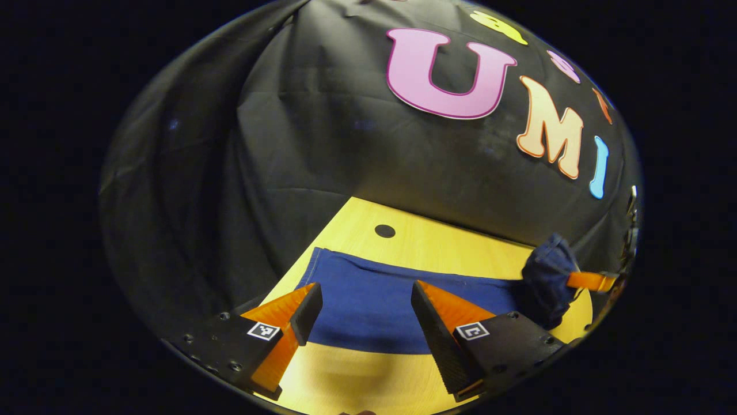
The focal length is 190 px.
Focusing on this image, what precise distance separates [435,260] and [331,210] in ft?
1.218

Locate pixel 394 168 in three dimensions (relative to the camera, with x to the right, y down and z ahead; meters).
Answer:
(0.069, -0.130, 0.477)

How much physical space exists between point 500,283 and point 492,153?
1.173 ft

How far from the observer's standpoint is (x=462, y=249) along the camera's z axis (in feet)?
1.418

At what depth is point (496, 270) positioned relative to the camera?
1.207 feet

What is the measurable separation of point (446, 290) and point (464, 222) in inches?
10.89

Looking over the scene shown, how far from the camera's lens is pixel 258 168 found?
0.527m

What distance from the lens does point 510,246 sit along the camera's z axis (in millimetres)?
466

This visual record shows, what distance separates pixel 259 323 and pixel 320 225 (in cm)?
57.9

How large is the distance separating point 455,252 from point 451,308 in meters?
0.370

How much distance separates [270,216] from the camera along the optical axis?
2.041 ft

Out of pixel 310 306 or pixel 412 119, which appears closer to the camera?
pixel 310 306

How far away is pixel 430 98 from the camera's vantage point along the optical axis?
0.342 m

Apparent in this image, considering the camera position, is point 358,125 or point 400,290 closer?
point 400,290

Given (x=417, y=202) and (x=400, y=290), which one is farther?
(x=417, y=202)

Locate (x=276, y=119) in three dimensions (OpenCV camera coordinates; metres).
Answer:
(-0.287, -0.323, 0.452)

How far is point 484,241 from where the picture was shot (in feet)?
1.570

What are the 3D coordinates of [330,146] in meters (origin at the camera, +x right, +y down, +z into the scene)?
(-0.107, -0.210, 0.484)

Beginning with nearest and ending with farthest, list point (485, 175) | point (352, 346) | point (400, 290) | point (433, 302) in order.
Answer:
point (433, 302) → point (352, 346) → point (400, 290) → point (485, 175)

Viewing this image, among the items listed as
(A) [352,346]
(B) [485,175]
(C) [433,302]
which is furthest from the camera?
(B) [485,175]

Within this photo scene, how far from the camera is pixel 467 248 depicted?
438 mm

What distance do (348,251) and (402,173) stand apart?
0.270m

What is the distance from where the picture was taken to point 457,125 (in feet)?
1.189
